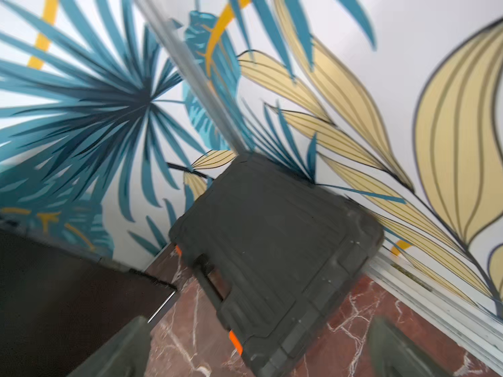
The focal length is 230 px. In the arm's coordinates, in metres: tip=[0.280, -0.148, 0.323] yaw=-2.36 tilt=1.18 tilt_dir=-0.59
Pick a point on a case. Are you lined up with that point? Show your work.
Case: pixel (275, 259)
Where the gripper would land if lowered vertically: (357, 374)
Gap right in the image ≈ -0.085 m
Gap up in the image ≈ 0.142 m
Image right, in the arm's axes = (cos(yaw), sin(yaw)) = (cos(-2.36), sin(-2.36)) = (-0.710, -0.704)
Image up, in the arm's axes = (-sin(yaw), cos(yaw)) = (0.704, -0.710)
Move = gap right × image right + gap up × image up = -0.085 × (-0.710, -0.704) + 0.142 × (0.704, -0.710) = (0.160, -0.041) m
Goal = tip + move = (0.280, -0.148) + (0.160, -0.041) = (0.440, -0.189) m
Distance to move = √(0.160² + (-0.041)²) = 0.165 m
Lined up (within 0.02 m)? 0.165 ≥ 0.02, so no
